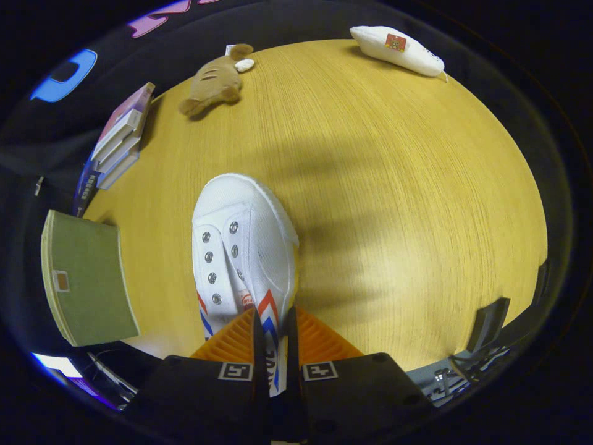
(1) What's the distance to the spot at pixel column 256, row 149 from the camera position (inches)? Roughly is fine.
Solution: 10 inches
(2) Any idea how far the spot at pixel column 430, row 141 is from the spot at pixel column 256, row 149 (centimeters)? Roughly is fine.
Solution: 23 centimeters
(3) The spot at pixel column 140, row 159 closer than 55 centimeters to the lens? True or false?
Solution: True
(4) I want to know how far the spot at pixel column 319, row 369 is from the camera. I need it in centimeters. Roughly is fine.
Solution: 6 centimeters
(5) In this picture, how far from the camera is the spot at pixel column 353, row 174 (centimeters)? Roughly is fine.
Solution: 21 centimeters
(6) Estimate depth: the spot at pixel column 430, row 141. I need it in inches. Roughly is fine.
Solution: 8 inches
